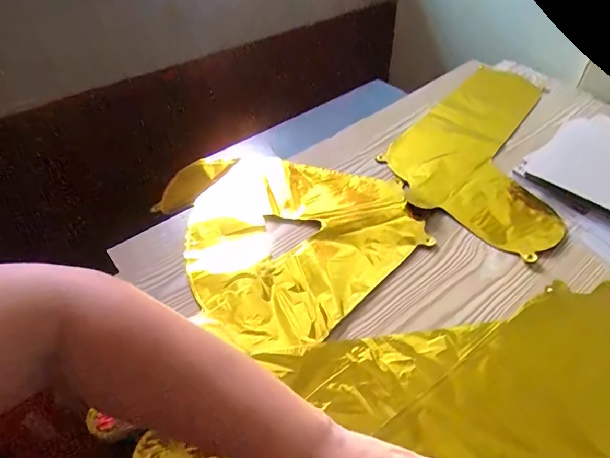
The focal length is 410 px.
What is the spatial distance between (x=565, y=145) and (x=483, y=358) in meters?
0.368

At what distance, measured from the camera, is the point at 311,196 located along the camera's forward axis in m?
0.552

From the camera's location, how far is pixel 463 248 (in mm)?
471

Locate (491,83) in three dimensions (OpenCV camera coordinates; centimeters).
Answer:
(33.6, -26.3, 73.6)

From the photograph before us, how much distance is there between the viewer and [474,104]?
68.1 cm

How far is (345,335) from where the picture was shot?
0.394 meters

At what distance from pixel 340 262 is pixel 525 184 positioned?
0.921 ft

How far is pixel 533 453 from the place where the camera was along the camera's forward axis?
320 mm

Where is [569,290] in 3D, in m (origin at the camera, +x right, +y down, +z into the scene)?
(0.274, 0.064, 0.423)

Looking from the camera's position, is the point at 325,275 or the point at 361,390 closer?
the point at 361,390

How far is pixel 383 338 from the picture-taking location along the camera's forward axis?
0.392 metres

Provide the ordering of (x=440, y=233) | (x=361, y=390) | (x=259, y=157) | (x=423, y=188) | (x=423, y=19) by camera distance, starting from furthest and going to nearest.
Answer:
1. (x=423, y=19)
2. (x=259, y=157)
3. (x=423, y=188)
4. (x=440, y=233)
5. (x=361, y=390)

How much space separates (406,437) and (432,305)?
0.135m

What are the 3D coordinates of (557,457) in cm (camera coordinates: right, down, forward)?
(19.6, 17.8, 31.7)

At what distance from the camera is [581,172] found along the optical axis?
0.529m

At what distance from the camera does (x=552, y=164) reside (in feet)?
1.779

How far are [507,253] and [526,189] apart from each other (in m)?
0.119

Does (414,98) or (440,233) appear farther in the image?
(414,98)

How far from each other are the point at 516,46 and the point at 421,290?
77.6 centimetres

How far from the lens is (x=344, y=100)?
0.737 metres

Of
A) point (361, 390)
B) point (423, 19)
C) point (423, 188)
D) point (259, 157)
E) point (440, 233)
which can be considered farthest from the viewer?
point (423, 19)

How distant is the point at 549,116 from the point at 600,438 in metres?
0.508
